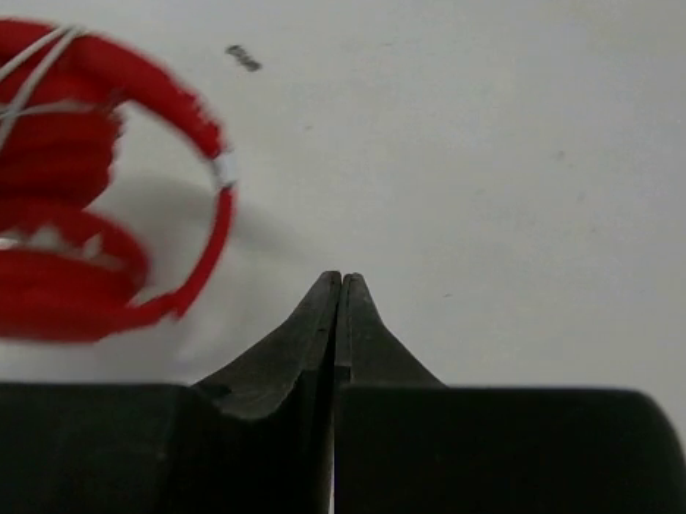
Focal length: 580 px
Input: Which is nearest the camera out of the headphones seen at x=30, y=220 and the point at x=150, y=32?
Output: headphones seen at x=30, y=220
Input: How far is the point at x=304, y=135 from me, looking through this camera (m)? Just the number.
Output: 0.419
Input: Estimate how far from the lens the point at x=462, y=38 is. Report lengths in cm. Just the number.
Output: 46.8
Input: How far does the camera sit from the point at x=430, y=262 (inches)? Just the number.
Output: 16.1
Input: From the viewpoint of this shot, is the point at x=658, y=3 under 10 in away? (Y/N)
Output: N
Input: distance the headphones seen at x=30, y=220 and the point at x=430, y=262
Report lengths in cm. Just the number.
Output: 26.3
